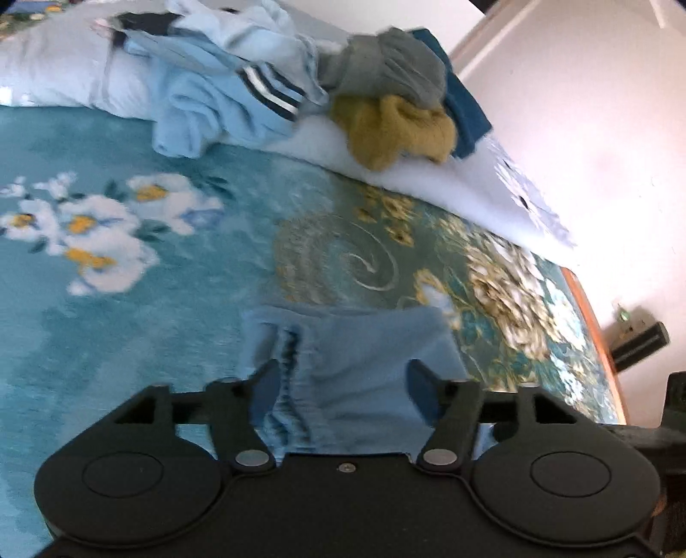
camera-to-wall at [600, 128] distance (mm): 1462
the folded light-blue garment at [360, 369] behind the surface at [287, 409] (depth) (mm): 60
teal floral bedspread position in the image: [129, 300]
front-most of the surface at [106, 232], the surface at [486, 155]: surface at [106, 232]
estimated depth of the surface at [552, 192] (mm): 1819
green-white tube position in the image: not in view
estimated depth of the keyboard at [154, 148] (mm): can't see any keyboard
